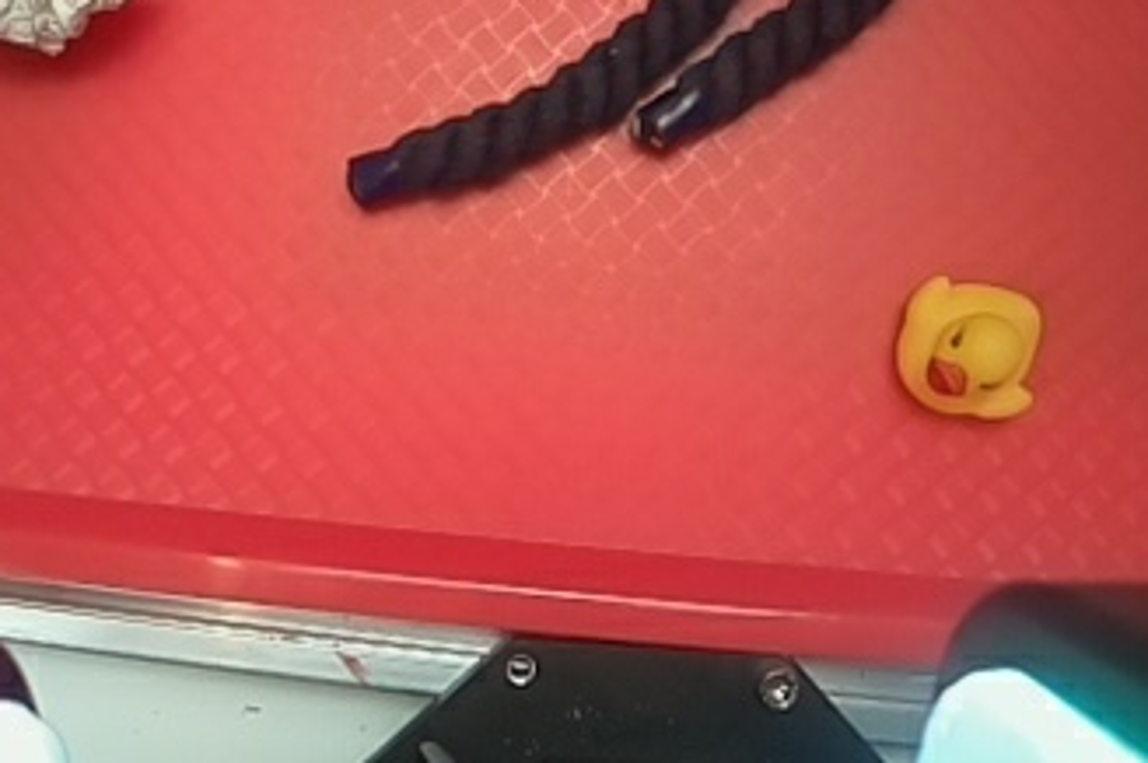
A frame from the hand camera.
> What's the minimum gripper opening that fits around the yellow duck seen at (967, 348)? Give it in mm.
32
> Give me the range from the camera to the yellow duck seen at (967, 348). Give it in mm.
267
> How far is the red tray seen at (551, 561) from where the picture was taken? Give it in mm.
278
